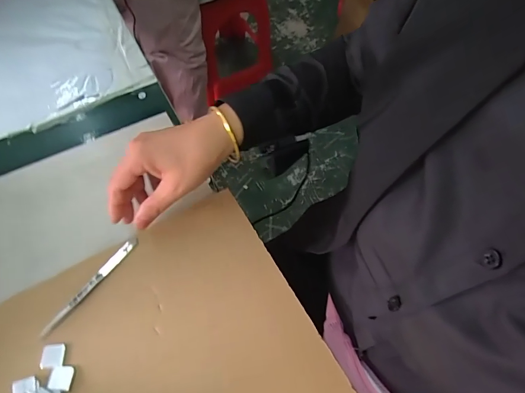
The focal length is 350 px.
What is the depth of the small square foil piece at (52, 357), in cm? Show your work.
Opposite edges: (41, 355), (65, 355)
Real size across the view ≈ 2.3 cm
Size in the image = 65 − 41 = 24 px
Distance from the camera = focal length × real size ÷ size in the image = 350 × 2.3 ÷ 24 = 33.5 cm
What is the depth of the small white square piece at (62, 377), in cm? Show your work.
Opposite edges: (48, 378), (73, 378)
Real size across the view ≈ 2.4 cm
Size in the image = 73 − 48 = 25 px
Distance from the camera = focal length × real size ÷ size in the image = 350 × 2.4 ÷ 25 = 33.6 cm
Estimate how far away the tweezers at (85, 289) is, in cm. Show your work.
Opposite edges: (136, 237), (41, 338)
Real size across the view ≈ 14.9 cm
Size in the image = √((136 − 41)² + (338 − 237)²) = 139 px
Distance from the camera = focal length × real size ÷ size in the image = 350 × 14.9 ÷ 139 = 37.5 cm
